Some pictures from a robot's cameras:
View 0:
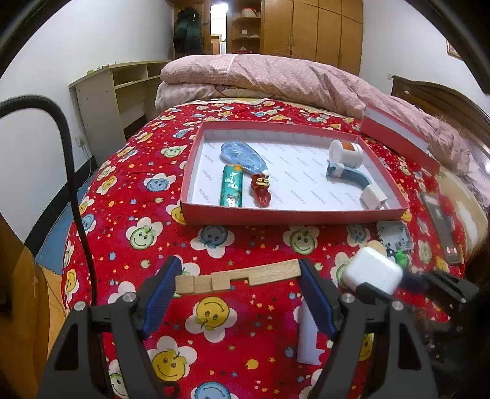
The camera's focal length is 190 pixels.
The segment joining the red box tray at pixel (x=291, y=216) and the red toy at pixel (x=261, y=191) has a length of 0.05 meters.
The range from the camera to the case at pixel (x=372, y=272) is 0.12 meters.
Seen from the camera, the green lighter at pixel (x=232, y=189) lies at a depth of 0.20 meters.
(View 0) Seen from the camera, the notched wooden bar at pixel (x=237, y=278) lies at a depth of 0.10 meters.
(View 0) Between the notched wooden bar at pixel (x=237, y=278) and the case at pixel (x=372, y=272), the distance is 0.12 meters.
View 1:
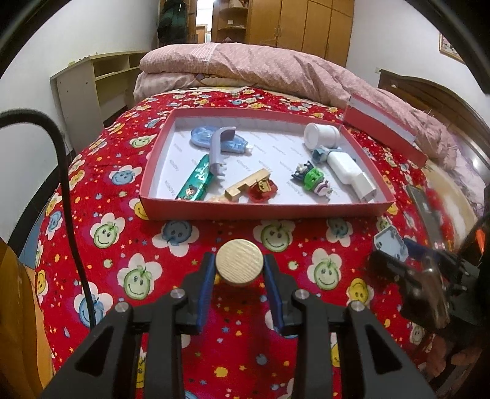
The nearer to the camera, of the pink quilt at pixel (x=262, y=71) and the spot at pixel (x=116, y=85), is the pink quilt at pixel (x=262, y=71).
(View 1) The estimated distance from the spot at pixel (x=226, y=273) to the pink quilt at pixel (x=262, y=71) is 0.75 meters.
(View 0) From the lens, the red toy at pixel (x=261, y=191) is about 0.21 meters away.
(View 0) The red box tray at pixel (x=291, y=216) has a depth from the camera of 0.17 meters.
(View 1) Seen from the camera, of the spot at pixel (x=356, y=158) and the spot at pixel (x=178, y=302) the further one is the spot at pixel (x=356, y=158).
